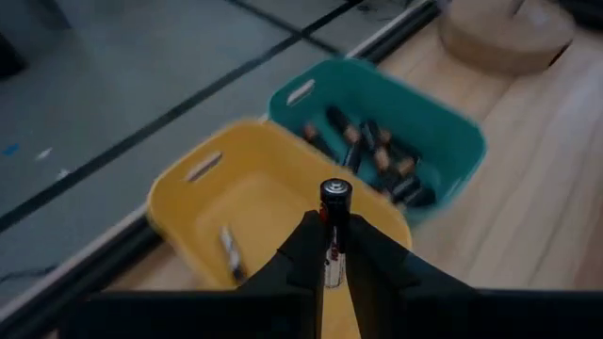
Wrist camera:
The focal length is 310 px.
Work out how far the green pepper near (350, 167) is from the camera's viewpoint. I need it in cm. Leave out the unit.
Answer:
No green pepper visible
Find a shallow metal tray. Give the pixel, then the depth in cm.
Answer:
No shallow metal tray in this image
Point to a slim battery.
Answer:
(335, 204)
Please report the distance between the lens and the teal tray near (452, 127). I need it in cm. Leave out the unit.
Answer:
23.5
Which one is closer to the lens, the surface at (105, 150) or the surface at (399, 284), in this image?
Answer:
surface at (399, 284)
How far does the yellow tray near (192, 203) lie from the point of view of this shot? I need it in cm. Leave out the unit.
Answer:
23.1
